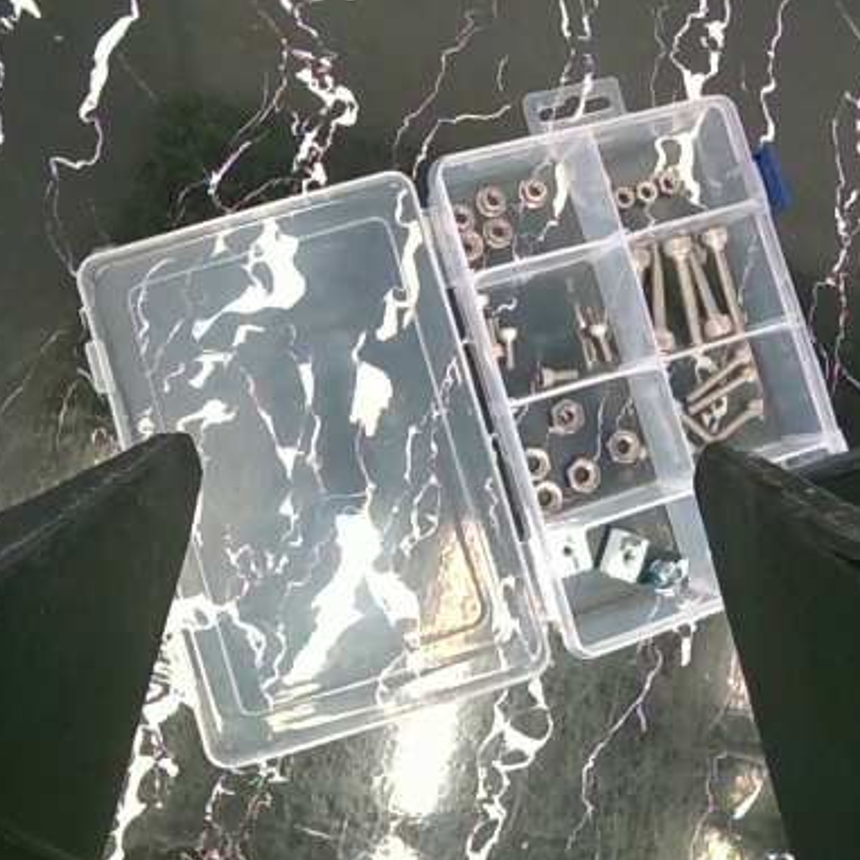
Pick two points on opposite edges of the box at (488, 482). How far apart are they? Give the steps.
Real span ≈ 21.1 cm
Endpoints: (392, 175), (546, 664)
Span in pixels = √((546 − 392)² + (664 − 175)²) = 513 px
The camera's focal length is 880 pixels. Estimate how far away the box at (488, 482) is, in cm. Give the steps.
Depth = focal length × real span / span in pixels = 880 × 21.1 / 513 = 36.2 cm
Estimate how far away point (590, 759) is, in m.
0.362
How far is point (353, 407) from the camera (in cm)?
36.0
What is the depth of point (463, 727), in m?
0.354
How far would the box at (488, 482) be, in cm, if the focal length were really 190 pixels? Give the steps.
Depth = focal length × real span / span in pixels = 190 × 21.1 / 513 = 7.8 cm
